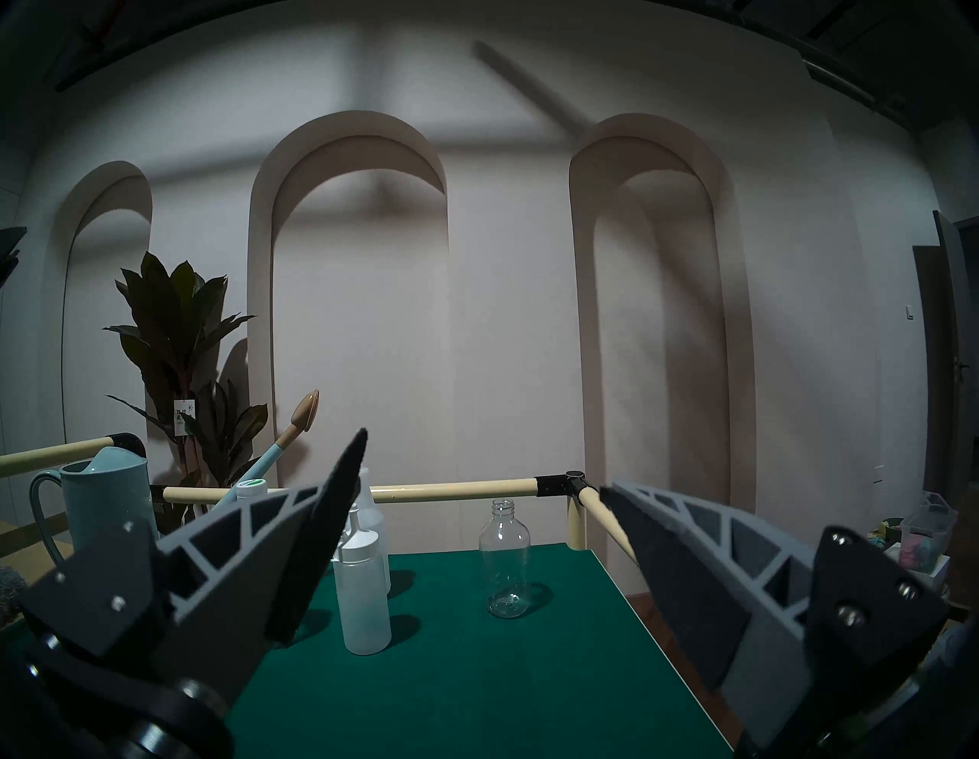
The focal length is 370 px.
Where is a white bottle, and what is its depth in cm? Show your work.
Location: (361, 594)
Edges: (336, 582), (384, 575)
Apparent size = √((384 − 336)² + (582 − 575)²) = 49 px
Physical size ≈ 4.9 cm
Depth = focal length × physical size ÷ apparent size = 370 × 4.9 ÷ 49 = 37.0 cm
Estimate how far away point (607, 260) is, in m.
1.670
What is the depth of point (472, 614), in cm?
43.2
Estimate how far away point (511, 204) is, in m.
1.449
